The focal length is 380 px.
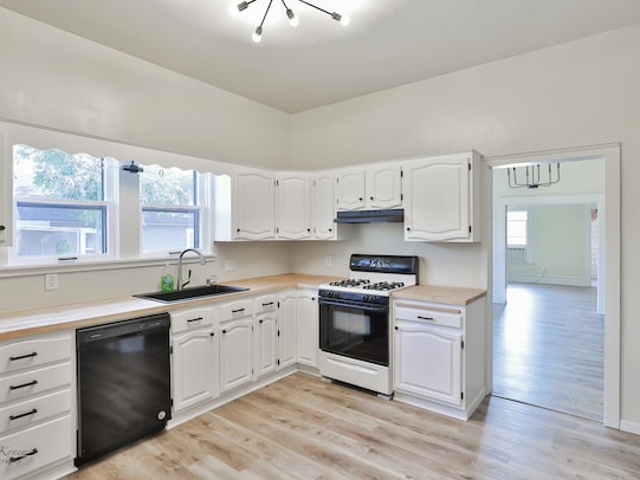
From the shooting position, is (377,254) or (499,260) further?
(499,260)

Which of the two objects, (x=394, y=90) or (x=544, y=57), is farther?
(x=394, y=90)

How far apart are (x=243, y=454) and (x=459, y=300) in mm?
1880

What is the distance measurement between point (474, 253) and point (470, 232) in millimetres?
358

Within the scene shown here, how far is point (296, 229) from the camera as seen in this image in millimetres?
4089

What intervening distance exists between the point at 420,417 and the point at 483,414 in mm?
515

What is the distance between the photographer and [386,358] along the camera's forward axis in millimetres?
3264

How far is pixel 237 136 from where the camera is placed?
13.4ft

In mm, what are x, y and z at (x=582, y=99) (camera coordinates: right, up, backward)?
(2027, 1084, -2931)

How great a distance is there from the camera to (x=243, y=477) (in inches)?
89.2

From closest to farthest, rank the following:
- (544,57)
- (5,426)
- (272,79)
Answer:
(5,426) < (544,57) < (272,79)

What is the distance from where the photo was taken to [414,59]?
326 centimetres

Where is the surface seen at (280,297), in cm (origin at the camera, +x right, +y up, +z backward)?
(-38, -56, -369)

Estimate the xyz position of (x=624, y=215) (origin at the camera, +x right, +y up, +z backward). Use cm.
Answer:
(221, 18, -278)

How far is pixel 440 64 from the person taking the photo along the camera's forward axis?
11.0 ft

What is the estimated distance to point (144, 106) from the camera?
326 cm

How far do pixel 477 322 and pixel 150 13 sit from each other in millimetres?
3384

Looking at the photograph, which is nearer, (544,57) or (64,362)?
(64,362)

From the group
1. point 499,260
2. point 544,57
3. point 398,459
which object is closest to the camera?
point 398,459

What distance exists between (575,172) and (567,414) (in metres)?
6.05

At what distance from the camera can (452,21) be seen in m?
2.68

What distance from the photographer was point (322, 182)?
4014mm

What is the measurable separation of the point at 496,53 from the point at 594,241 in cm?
892
